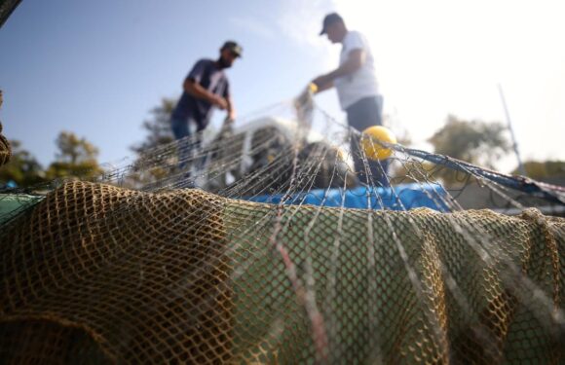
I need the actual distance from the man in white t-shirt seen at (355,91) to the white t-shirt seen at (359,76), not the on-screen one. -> ~0.14 m.
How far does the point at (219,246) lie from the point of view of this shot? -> ~1.34 m.
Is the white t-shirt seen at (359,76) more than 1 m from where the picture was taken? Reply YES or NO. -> YES.
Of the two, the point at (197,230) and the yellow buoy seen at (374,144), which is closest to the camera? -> The point at (197,230).
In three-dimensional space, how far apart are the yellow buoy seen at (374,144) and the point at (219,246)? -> ~1.44 m.
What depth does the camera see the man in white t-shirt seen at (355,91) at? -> ~3.16 m.
